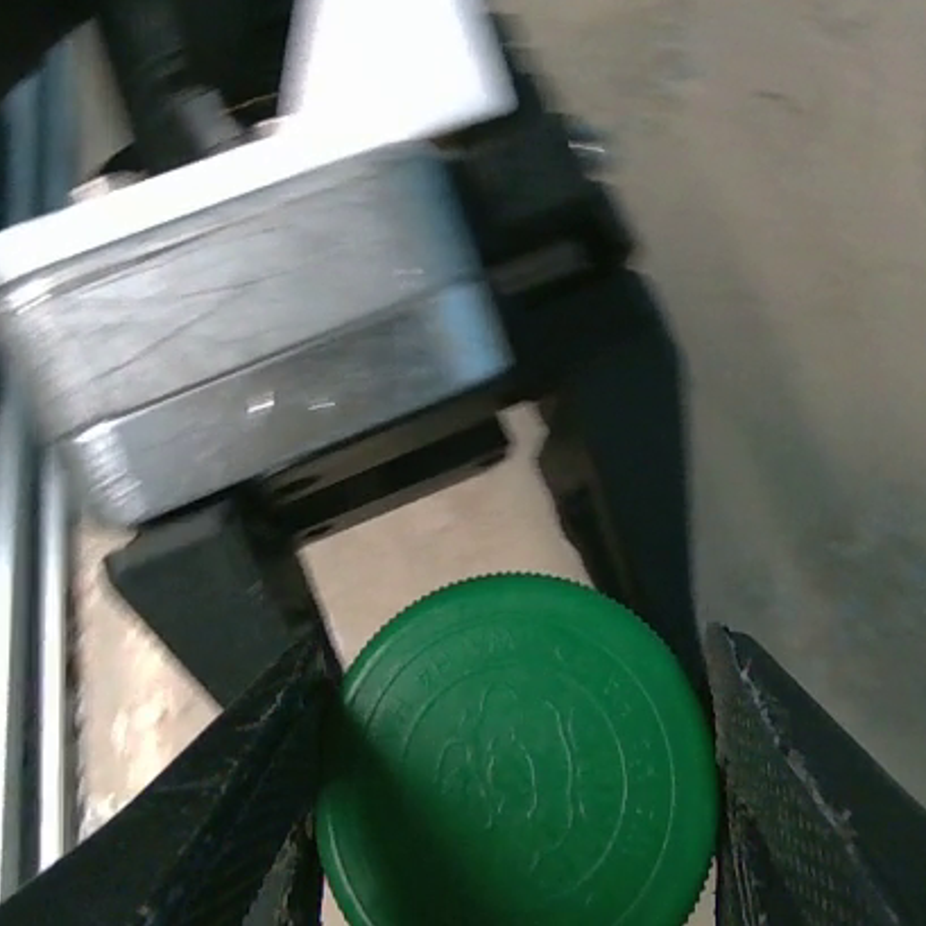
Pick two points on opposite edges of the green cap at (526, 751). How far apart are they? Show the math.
Actual size ≈ 2.9 cm
Opposite edges: (327, 751), (712, 751)
Size in pixels = 712 - 327 = 385 px
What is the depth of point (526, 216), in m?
0.09
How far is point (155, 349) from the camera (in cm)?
7.5
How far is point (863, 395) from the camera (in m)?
0.39
